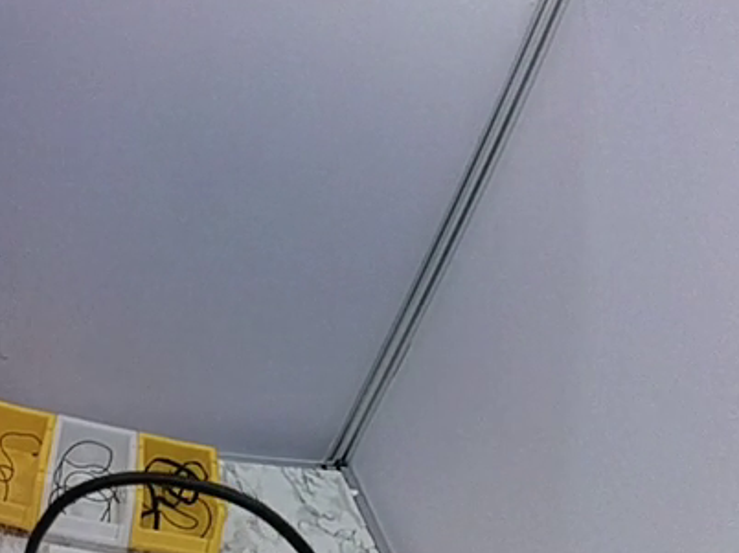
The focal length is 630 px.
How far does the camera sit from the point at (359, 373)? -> 1116 millimeters
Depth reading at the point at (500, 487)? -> 804 millimeters
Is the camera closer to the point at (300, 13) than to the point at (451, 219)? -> Yes
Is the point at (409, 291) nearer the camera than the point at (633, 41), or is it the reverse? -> The point at (633, 41)
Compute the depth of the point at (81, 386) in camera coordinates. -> 927 millimeters
